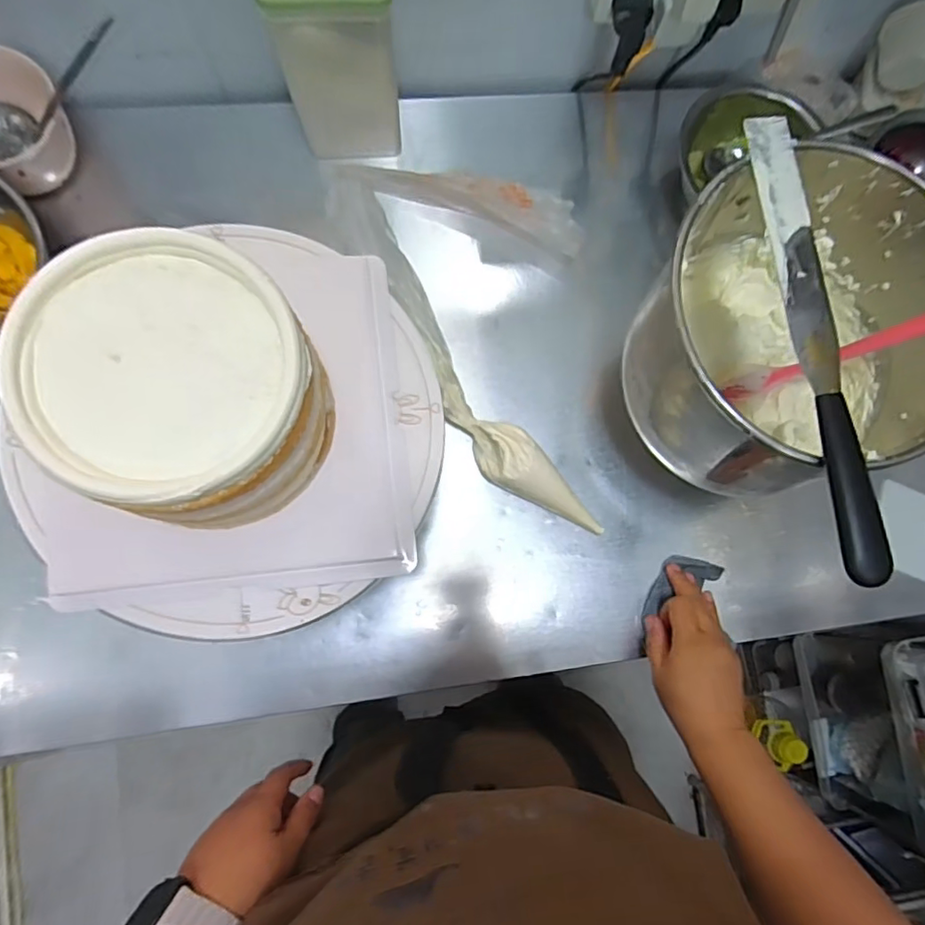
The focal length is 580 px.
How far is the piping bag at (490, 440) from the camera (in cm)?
51.7
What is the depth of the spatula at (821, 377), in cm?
37.0
